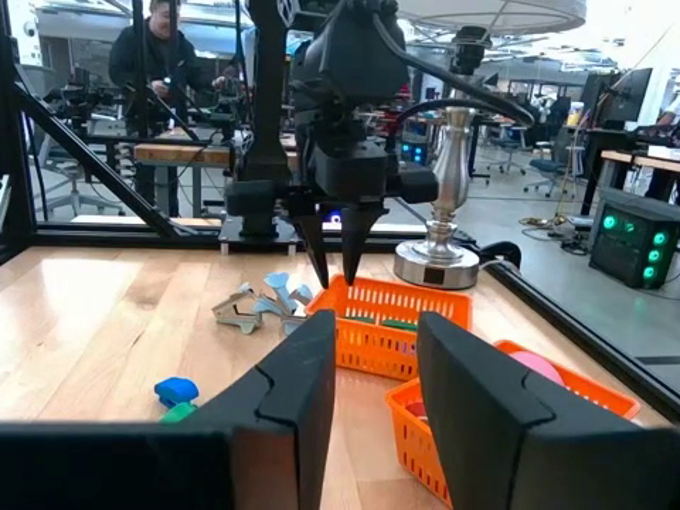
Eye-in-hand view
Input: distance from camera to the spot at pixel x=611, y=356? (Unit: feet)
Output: 1.6 ft
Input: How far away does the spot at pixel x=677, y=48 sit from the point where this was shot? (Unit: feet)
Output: 11.9 ft
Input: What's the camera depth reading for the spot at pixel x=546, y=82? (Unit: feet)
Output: 14.1 ft
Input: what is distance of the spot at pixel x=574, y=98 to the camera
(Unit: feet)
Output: 14.0 ft
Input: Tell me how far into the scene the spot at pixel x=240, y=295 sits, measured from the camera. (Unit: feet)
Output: 1.7 ft
